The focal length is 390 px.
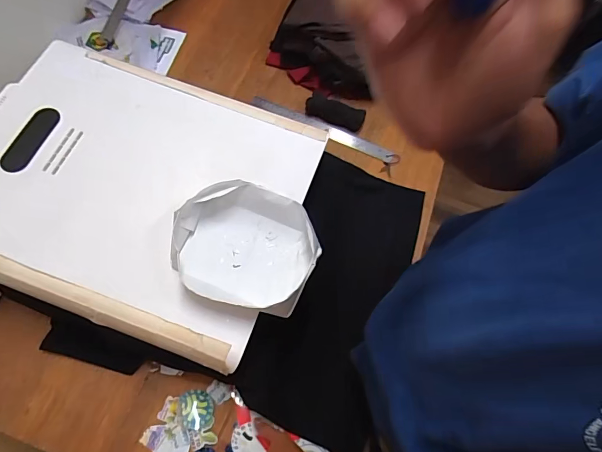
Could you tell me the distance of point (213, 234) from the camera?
54.1 centimetres

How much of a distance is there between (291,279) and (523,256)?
0.916ft

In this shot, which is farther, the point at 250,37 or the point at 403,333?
the point at 250,37

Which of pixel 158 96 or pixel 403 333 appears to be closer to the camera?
pixel 403 333

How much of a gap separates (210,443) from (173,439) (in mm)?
58

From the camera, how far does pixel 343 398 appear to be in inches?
26.93

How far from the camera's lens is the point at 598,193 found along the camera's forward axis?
0.971 feet

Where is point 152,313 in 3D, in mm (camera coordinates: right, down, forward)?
(-198, 116, 496)

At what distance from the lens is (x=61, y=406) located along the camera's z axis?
0.569 m

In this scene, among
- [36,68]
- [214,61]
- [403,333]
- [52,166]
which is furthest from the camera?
[214,61]

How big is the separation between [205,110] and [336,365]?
499 millimetres

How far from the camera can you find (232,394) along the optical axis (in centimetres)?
60.6

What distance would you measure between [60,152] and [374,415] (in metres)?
0.600

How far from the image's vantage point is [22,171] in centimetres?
55.2

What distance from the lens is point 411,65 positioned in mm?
223

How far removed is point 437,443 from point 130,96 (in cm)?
64.5

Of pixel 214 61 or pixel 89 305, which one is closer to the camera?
pixel 89 305

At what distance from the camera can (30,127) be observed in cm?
58.1

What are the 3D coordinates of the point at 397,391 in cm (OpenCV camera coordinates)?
(11.3, 19.6, 45.2)

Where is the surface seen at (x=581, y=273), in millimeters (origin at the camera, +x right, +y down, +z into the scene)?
(197, 35, 284)

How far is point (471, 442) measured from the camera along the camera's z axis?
0.352m

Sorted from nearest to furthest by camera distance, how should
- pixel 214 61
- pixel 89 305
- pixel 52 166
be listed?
pixel 89 305 < pixel 52 166 < pixel 214 61

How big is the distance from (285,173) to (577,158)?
0.413 metres
